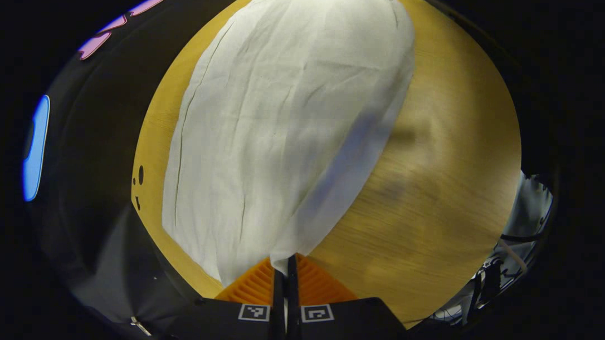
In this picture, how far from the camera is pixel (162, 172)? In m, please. 0.257
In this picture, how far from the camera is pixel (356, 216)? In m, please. 0.121
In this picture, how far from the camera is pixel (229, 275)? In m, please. 0.151
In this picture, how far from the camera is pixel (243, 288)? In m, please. 0.075
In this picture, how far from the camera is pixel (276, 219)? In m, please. 0.134
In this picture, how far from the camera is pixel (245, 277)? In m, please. 0.089
